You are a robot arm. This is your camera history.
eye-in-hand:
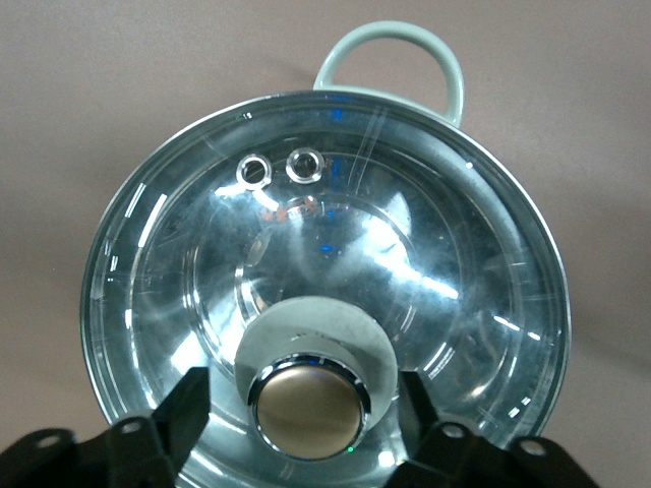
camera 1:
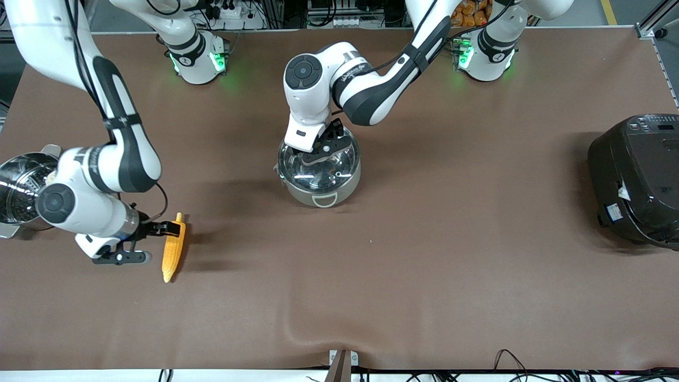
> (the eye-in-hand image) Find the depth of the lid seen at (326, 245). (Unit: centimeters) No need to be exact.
20
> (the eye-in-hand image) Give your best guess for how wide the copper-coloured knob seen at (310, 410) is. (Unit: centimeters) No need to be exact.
4
